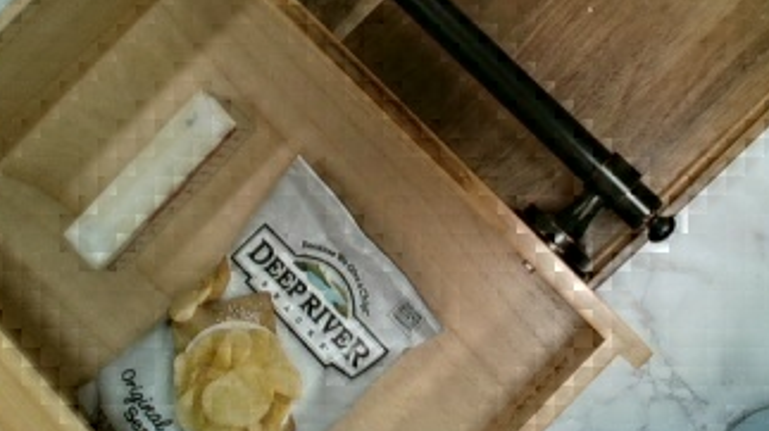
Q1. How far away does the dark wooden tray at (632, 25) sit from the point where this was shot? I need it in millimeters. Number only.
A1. 458

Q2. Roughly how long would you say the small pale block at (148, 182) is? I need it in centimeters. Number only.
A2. 11.6

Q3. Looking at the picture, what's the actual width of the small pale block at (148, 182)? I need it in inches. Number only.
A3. 1.1

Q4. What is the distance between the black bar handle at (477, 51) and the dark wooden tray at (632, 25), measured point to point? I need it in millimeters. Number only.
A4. 120

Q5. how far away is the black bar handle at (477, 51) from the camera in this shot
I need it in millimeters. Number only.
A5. 391

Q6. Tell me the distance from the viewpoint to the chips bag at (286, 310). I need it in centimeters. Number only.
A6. 41.1

